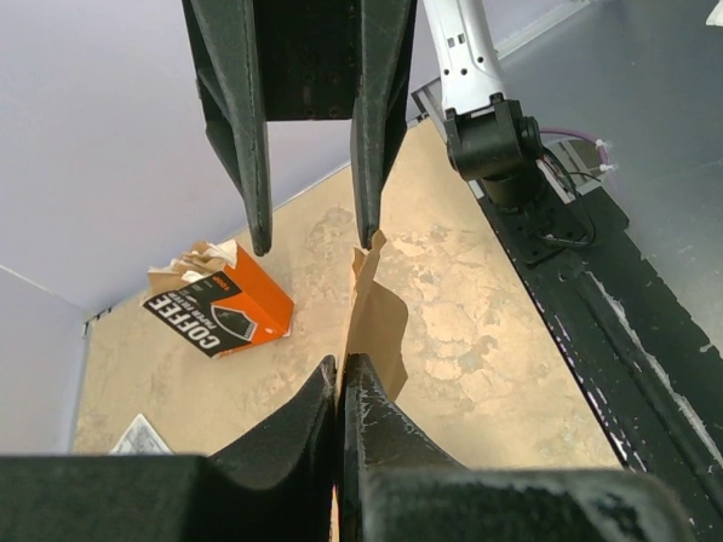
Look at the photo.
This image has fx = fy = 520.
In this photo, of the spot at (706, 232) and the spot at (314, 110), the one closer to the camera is the spot at (314, 110).
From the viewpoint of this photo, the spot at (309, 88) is 0.206 m away.
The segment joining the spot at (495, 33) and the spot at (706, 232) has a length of 0.448 m.
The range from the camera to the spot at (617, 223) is 0.531 m.
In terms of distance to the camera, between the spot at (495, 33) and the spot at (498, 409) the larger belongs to the spot at (495, 33).
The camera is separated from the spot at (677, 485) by 0.392 m.
